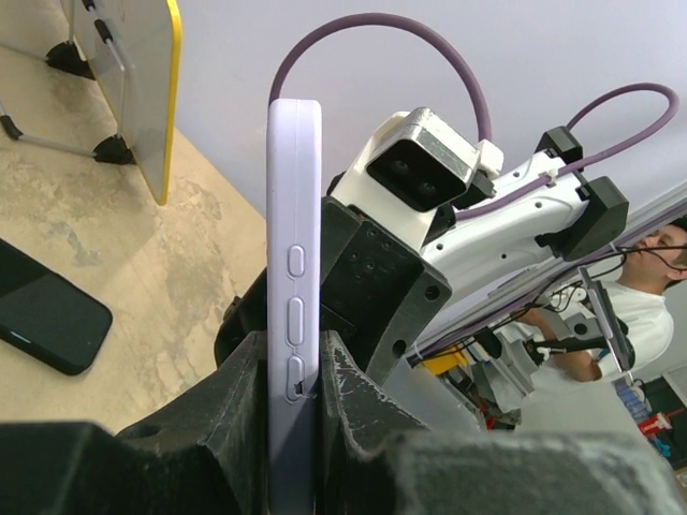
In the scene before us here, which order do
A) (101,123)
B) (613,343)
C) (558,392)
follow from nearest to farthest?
(101,123)
(613,343)
(558,392)

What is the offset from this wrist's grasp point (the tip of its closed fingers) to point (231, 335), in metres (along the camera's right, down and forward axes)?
(-0.044, 0.015, 0.093)

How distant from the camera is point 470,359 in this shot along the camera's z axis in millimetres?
958

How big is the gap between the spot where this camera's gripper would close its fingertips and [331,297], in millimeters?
98

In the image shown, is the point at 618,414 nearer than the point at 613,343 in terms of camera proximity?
No

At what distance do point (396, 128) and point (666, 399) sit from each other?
11.339 feet

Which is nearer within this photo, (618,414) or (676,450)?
(676,450)

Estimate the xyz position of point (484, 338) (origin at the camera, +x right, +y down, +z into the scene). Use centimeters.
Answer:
(28.4, 16.4, 94.5)

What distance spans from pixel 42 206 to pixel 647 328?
1.571m

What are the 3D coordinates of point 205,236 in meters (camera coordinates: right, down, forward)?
(-0.190, -0.029, 0.625)

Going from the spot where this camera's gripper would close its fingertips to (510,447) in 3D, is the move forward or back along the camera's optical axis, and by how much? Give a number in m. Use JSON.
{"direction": "back", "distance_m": 0.114}

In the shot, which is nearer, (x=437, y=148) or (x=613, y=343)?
(x=437, y=148)

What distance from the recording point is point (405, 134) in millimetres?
217

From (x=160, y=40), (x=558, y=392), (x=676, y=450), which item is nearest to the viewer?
(x=160, y=40)

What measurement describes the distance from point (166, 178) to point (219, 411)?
45.5cm

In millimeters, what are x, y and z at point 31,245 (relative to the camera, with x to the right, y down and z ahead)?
(-281, -11, 398)

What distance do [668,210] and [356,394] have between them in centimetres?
84.5

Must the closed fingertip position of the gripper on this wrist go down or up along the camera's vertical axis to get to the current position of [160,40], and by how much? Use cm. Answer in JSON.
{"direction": "up", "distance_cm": 19.6}

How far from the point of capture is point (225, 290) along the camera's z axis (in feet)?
1.955

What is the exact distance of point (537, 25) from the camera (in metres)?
0.657

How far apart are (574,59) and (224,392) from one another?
75.0 centimetres

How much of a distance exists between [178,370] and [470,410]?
77.8cm

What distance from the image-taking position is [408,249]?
0.242 meters

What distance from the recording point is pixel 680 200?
2.453 ft

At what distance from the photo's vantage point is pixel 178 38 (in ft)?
1.094

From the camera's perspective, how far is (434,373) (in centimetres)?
98.6

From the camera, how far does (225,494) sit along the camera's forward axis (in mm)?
62
